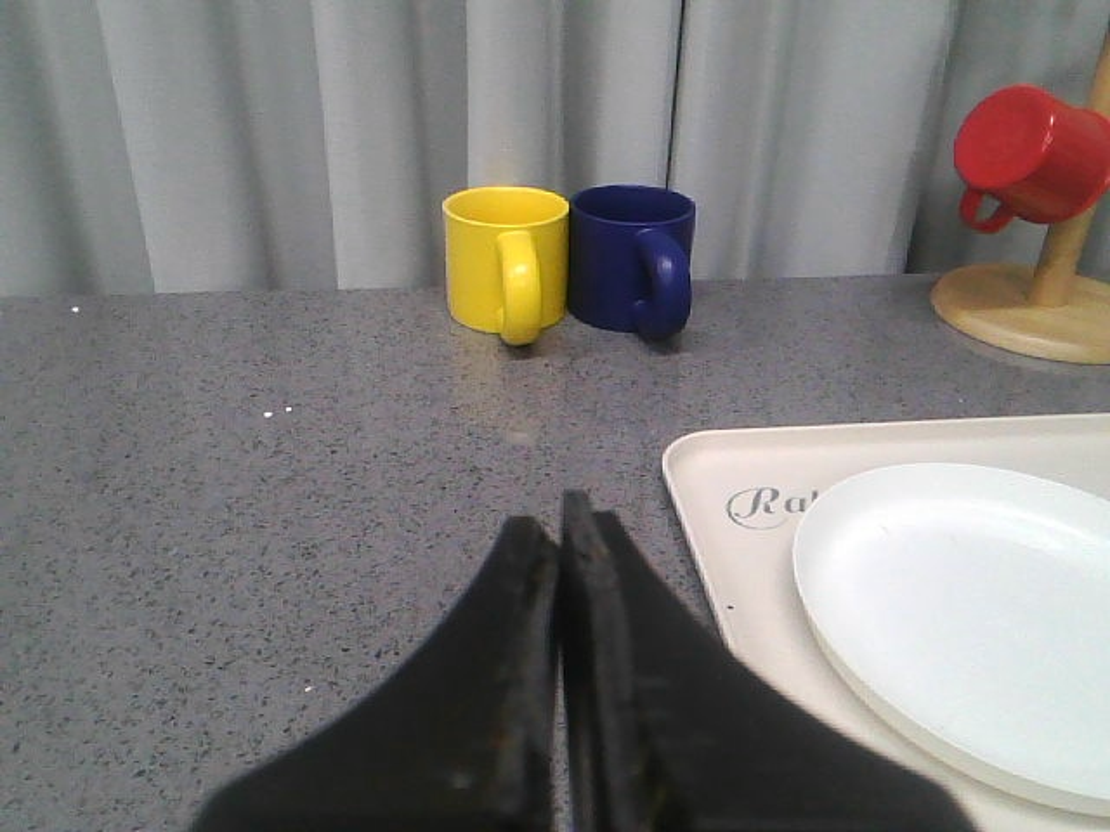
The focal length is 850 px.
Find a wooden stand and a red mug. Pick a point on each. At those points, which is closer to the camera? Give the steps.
Wooden stand: at (1046, 312), depth ~ 60.9 cm
Red mug: at (1031, 151), depth ~ 50.6 cm
Depths: 50.6 < 60.9
Closer to the camera: red mug
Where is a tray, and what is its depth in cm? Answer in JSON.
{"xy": [741, 486], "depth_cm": 44.2}
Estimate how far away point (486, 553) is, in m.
0.394
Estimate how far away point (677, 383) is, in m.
0.538
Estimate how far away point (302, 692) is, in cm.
32.5
